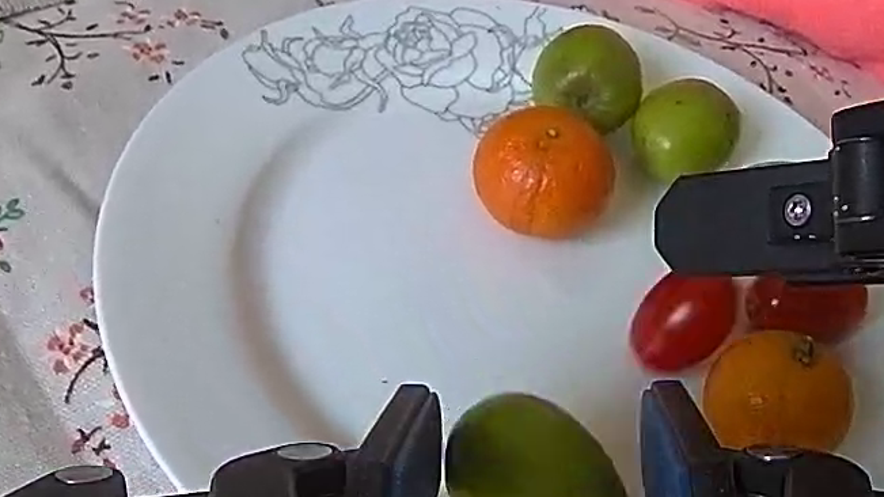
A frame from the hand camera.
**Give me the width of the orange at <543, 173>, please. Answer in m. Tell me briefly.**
The real width of the orange at <543, 173> is roughly 0.034 metres.

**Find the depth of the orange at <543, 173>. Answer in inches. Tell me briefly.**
Along the camera's viewing axis, the orange at <543, 173> is 9.3 inches out.

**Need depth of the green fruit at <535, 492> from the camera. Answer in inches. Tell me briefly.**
Measured from the camera, the green fruit at <535, 492> is 5.4 inches away.

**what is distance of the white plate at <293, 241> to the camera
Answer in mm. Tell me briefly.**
The camera sees the white plate at <293, 241> at a depth of 226 millimetres.

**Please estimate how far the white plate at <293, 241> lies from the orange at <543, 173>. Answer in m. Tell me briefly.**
Straight-line distance, the white plate at <293, 241> to the orange at <543, 173>: 0.060 metres.

